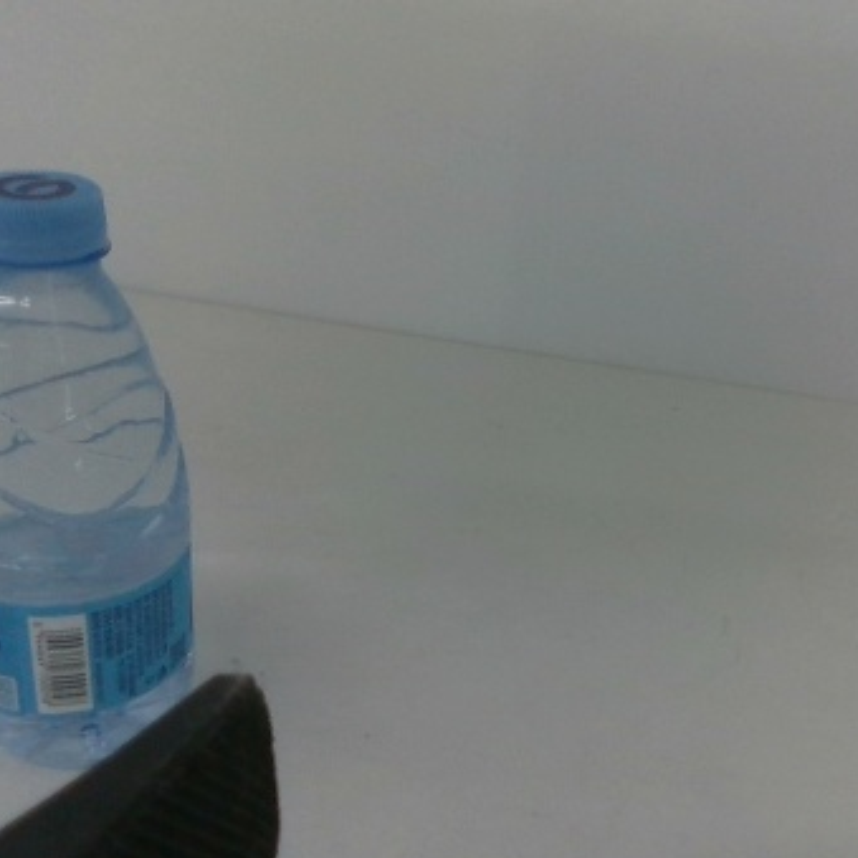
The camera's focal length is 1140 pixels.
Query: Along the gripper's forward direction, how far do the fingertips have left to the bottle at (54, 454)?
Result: 0.169 m.
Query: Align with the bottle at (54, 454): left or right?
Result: Left.
